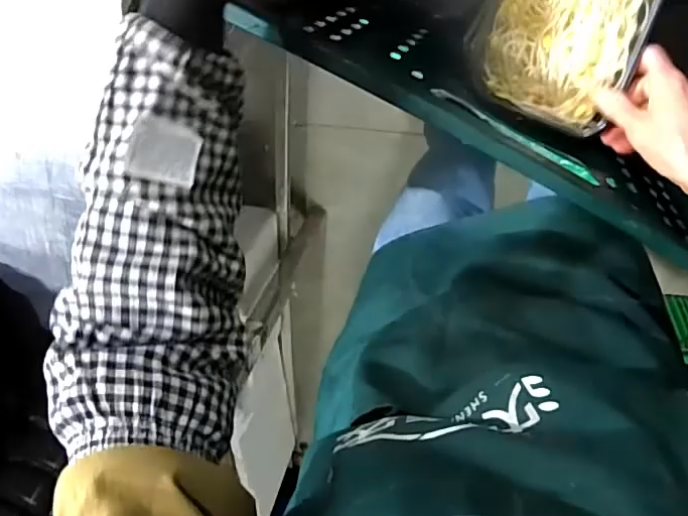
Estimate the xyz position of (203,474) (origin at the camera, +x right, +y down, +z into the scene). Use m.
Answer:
(-0.069, 0.100, 0.277)

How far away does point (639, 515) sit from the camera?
8.92 inches

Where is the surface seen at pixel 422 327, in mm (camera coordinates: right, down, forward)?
(66, 59, 526)

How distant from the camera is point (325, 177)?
1510 mm

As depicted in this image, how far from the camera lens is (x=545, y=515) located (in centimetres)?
23.3

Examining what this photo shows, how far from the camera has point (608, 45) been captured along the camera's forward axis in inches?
17.03

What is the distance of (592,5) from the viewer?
0.42 meters

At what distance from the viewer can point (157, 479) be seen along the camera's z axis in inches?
10.14

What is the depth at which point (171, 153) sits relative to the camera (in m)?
0.31

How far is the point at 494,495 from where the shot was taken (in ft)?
0.82

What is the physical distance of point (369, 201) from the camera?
1691 mm
